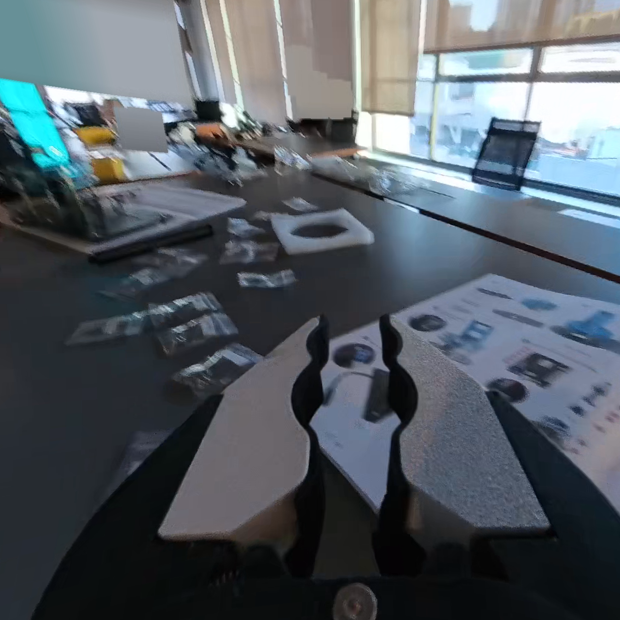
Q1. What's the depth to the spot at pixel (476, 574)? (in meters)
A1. 0.056 metres.

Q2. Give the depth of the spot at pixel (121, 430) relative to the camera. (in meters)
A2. 0.254 metres.

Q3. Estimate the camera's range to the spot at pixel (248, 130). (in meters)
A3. 4.442 metres.

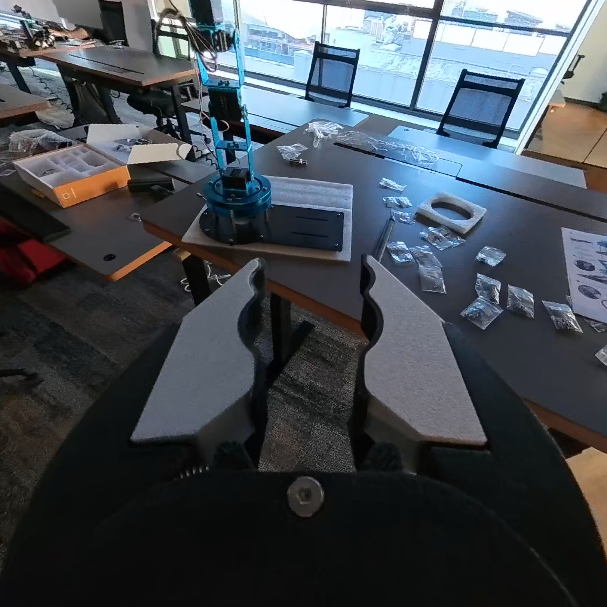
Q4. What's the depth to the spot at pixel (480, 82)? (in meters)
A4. 2.094 metres.

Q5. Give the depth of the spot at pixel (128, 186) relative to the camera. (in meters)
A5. 1.267 metres.

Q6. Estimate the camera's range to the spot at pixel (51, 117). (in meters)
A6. 3.557 metres.

